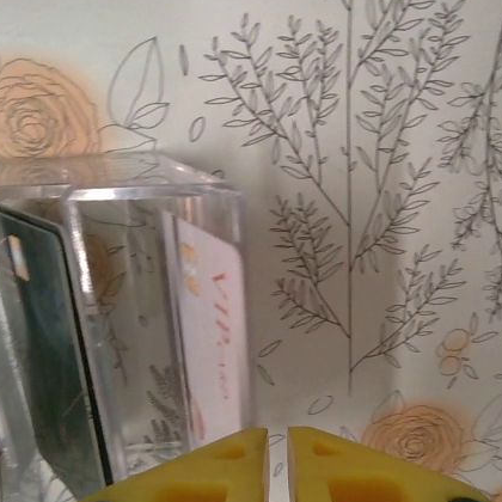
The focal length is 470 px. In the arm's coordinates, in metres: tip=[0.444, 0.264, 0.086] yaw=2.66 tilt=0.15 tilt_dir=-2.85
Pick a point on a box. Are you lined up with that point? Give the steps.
Box: pixel (46, 234)
Going straight down, the gripper lands at: (254, 310)
Error right in the picture ≈ -0.048 m
Error up in the picture ≈ 0.039 m
Picture right, in the arm's axes = (cos(yaw), sin(yaw)) = (cos(2.66), sin(2.66)) = (-0.886, 0.463)
Picture up, in the arm's axes = (-sin(yaw), cos(yaw)) = (-0.463, -0.886)
Move = error right · picture right + error up · picture up = -0.048 · (-0.886, 0.463) + 0.039 · (-0.463, -0.886) = (0.024, -0.057) m
Goal = tip + move = (0.444, 0.264) + (0.024, -0.057) = (0.468, 0.207) m
Length of the move = √(0.024² + (-0.057)²) = 0.062 m
Lined up (within 0.02 m)? 0.062 ≥ 0.02, so no
